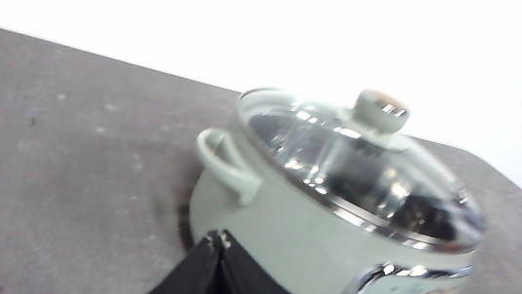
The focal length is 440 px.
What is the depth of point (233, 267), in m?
0.10
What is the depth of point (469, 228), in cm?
36.8
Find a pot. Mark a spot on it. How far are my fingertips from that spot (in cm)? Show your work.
Where the fingertips would meet: pixel (217, 244), depth: about 13.3 cm
Pot: pixel (357, 220), depth: about 29.9 cm
Forward = object depth - fingertip depth = 29.9 - 13.3 = 16.6 cm
Right of the fingertips: about 9.4 cm
Down from the fingertips: about 1.7 cm
Distance = sqrt(forward^2 + right^2 + down^2) = sqrt(16.6^2 + 9.4^2 + 1.7^2) = 19.2 cm
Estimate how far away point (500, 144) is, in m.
1.17
